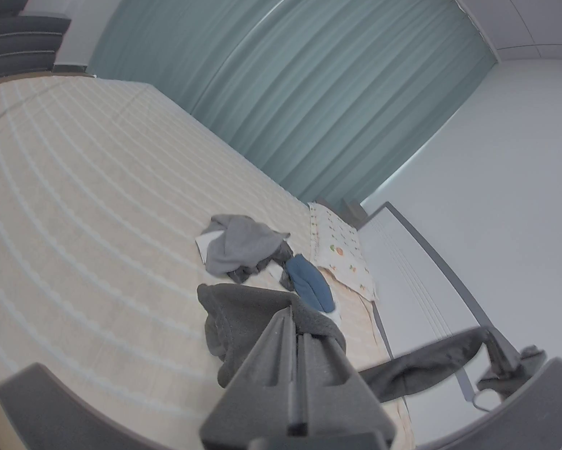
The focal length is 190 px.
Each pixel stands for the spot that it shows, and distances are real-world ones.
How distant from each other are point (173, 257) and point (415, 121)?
6.194 feet

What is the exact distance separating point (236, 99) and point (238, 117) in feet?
0.484

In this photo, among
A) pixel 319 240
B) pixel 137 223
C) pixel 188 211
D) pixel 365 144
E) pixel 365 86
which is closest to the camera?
pixel 137 223

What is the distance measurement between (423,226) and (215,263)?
3.661ft

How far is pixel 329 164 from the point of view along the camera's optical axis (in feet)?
4.976

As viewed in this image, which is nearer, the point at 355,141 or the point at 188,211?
the point at 188,211

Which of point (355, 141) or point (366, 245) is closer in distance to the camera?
point (366, 245)

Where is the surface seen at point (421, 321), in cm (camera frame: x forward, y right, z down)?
(63.1, 60.3, 43.1)

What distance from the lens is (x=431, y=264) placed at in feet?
2.456

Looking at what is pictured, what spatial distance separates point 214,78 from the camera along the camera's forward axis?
1210 mm

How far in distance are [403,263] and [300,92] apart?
1.380m

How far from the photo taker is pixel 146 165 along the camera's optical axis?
54.0 centimetres

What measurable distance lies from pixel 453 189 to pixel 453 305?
2.356 feet

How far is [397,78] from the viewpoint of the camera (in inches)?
42.36

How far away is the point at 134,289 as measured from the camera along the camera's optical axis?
0.308 metres

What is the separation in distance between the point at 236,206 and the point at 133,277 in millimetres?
493

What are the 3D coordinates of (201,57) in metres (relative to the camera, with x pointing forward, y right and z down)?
(1.118, -0.674, -1.334)

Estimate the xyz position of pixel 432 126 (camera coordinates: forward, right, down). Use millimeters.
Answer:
(1222, 1343, -874)

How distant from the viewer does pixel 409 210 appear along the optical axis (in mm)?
1104

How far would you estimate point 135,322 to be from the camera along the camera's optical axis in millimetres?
270

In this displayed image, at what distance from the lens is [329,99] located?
1240mm

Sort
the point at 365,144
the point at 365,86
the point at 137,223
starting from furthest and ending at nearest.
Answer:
the point at 365,144 → the point at 365,86 → the point at 137,223
